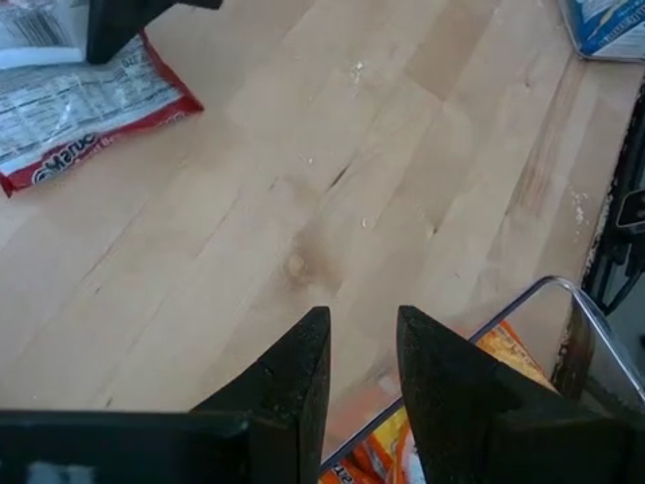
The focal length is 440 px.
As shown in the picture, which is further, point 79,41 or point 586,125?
point 586,125

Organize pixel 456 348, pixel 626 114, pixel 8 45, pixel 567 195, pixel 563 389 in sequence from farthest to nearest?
pixel 626 114, pixel 567 195, pixel 563 389, pixel 8 45, pixel 456 348

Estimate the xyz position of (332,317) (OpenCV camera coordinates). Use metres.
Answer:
(0.007, 0.053, 0.306)

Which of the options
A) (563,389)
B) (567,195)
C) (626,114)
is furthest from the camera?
(626,114)

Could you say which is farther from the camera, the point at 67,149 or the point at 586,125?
the point at 586,125

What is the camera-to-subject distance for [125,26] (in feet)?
0.863

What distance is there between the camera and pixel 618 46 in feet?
1.469

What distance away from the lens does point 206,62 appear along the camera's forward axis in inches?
12.70

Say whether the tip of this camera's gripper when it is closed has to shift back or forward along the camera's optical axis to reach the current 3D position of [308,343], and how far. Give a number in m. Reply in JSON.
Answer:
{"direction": "back", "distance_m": 0.028}

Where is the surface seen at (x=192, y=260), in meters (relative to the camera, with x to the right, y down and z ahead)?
(-0.085, 0.012, 0.284)

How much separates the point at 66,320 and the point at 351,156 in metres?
0.225

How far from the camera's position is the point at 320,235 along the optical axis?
1.043 ft

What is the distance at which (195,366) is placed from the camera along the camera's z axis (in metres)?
0.269

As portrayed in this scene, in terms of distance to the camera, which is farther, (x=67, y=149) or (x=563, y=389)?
(x=563, y=389)

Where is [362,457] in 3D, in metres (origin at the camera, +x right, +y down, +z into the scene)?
(0.024, 0.131, 0.262)

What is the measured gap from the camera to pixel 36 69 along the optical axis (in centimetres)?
25.9

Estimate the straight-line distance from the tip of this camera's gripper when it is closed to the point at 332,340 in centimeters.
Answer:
19.8

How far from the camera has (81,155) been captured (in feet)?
0.903

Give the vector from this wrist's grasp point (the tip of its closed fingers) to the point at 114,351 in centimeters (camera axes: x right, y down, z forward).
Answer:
(-13.4, 4.5, 14.7)

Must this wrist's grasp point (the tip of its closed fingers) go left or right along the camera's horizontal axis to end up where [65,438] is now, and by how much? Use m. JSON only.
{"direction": "left", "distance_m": 0.031}

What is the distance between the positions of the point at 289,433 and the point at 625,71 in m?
0.590

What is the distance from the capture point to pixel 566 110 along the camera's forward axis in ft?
1.436

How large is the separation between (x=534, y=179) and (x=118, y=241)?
352mm

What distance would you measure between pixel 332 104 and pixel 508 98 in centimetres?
18.4

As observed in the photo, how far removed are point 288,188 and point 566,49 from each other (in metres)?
0.358

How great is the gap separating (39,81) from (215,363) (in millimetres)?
202

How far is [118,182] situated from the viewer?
28.1cm
